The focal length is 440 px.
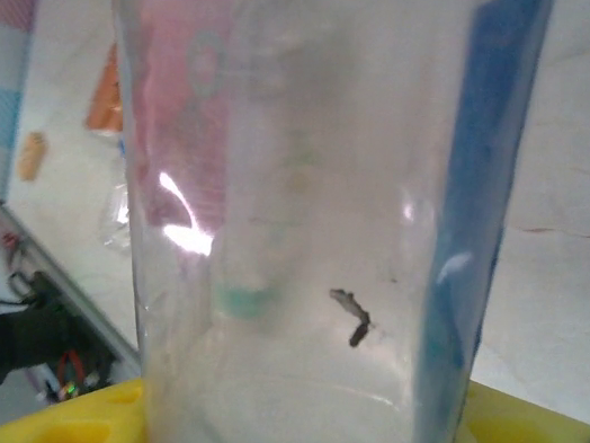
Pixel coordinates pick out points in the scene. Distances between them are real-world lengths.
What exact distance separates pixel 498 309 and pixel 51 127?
0.545 m

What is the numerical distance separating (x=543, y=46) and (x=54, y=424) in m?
0.238

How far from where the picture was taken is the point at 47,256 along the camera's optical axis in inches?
21.32

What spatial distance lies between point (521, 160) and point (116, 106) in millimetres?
283

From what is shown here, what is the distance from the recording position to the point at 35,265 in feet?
1.833

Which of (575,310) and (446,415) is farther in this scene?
(575,310)

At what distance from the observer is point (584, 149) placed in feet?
0.655

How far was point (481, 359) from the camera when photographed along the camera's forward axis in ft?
0.734

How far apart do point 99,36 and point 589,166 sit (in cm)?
47.1

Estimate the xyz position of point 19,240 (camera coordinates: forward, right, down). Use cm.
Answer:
(58.8, -37.7, 2.6)

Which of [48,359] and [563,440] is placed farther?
[48,359]

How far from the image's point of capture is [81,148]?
491 mm

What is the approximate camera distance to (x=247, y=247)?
2.69 inches

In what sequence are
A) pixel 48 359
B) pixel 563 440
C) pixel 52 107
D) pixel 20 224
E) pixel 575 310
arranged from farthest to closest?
pixel 20 224, pixel 52 107, pixel 48 359, pixel 575 310, pixel 563 440

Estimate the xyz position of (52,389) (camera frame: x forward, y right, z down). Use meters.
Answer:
(0.514, -0.291, 0.202)

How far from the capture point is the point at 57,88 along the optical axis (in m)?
0.535

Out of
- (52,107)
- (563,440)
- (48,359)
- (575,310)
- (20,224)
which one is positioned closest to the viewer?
(563,440)

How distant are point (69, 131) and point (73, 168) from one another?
0.047 m

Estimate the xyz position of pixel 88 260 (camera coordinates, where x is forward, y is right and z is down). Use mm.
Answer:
(477, -227, 43)

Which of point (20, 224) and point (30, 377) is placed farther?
point (20, 224)

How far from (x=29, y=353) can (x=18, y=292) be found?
168mm

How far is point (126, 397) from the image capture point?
0.252 feet

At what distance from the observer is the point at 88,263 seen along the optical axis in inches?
18.78
